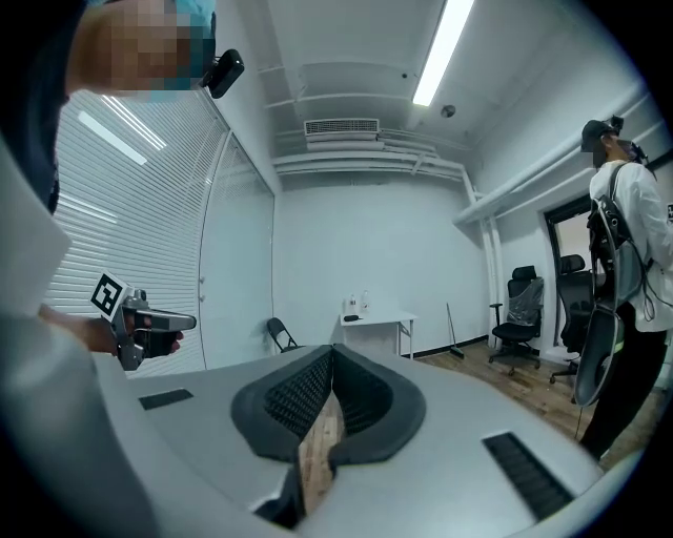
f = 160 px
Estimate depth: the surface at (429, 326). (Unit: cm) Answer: 206.3 cm
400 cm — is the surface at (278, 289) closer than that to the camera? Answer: yes
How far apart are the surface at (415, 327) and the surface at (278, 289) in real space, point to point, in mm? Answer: 2020 mm
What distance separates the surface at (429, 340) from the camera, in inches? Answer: 80.1 in
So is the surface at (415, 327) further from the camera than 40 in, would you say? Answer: yes
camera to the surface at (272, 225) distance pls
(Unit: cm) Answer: 202.3 cm
